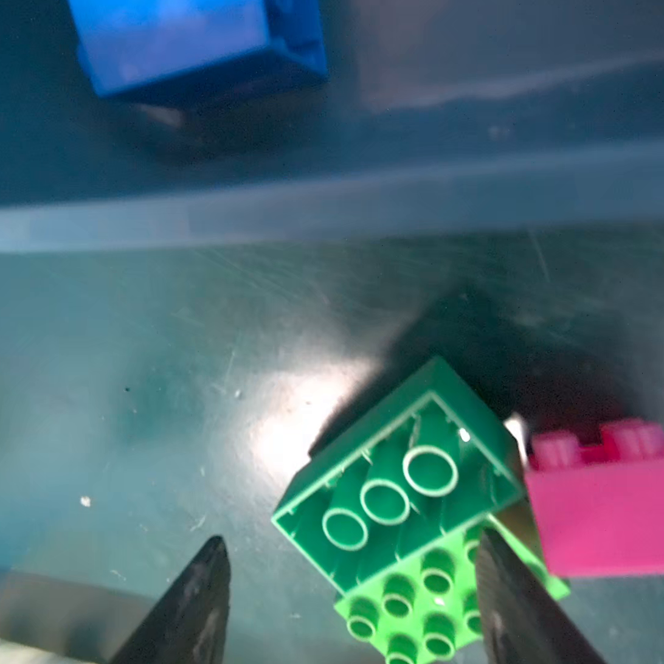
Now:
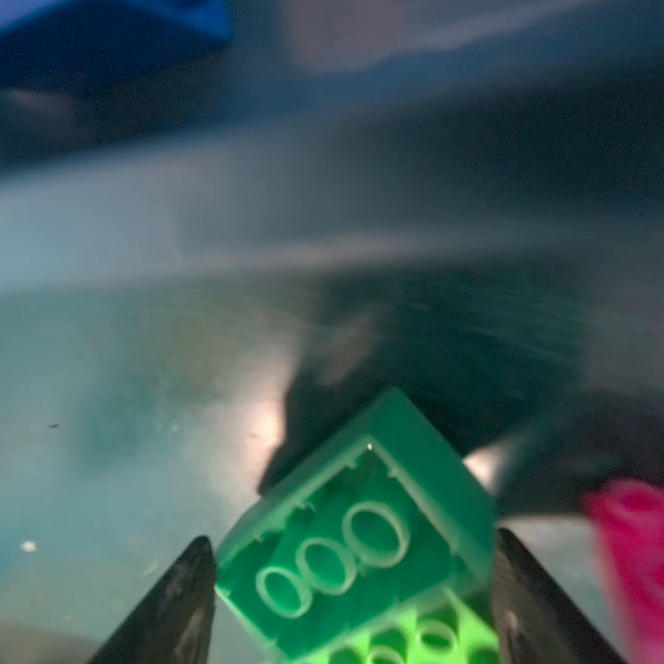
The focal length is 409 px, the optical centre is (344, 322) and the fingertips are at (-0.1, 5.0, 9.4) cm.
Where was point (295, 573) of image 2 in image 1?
[358, 511]
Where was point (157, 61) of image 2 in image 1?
[271, 90]
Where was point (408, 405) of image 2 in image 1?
[450, 369]
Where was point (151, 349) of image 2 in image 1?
[226, 325]
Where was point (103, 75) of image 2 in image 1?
[229, 99]
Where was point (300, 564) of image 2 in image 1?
[362, 503]
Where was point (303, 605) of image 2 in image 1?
[364, 537]
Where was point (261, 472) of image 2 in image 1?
[317, 433]
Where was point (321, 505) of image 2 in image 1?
[375, 455]
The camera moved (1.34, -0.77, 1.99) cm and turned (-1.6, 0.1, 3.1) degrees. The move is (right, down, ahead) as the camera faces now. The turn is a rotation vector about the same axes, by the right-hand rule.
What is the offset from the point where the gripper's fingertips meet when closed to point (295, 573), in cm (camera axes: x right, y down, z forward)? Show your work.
Match in image 1: (358, 511)
Lens distortion: small
Without the rotation = (358, 511) rotated by (1.6, -0.1, -3.1) degrees = (367, 496)
Shift in y = 496 − 573 = -77 px
Pixels from centre = 496 − 322 = 174 px
Depth = (focal length × move down − pixels from centre × move ahead) / shift = (409 × (-0.77) − 174 × 1.99) / (-77) = (-314.93 − 346.26) / (-77) = -661.19 / (-77) = 8.6 cm
Right of the camera ≈ -1.0 cm
Down from the camera ≈ 4.9 cm
Offset = (right, down, depth) − fingertips = (-1.0, 4.9, 8.6) − (-0.1, 5.0, 9.4) = (-0.9, -0.1, -0.8) cm
Would closing now pinch that exact spot? yes
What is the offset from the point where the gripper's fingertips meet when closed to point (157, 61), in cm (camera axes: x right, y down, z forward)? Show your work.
Match in image 1: (271, 90)
Lens distortion: small
Without the rotation = (271, 90) rotated by (1.6, -0.1, -3.1) degrees = (256, 79)
Shift in x = 256 − 157 = 99 px
Pixels from centre = 256 − 344 = -88 px
Depth = (focal length × move right − pixels from centre × move ahead) / shift = (409 × 1.34 − (-88) × 1.99) / 99 = (548.06 − (-175.12)) / 99 = 723.18 / 99 = 7.3 cm
Right of the camera ≈ -3.4 cm
Down from the camera ≈ -4.4 cm
Offset = (right, down, depth) − fingertips = (-3.4, -4.4, 7.3) − (-0.1, 5.0, 9.4) = (-3.3, -9.4, -2.1) cm
Would closing now pinch that exact spot? no
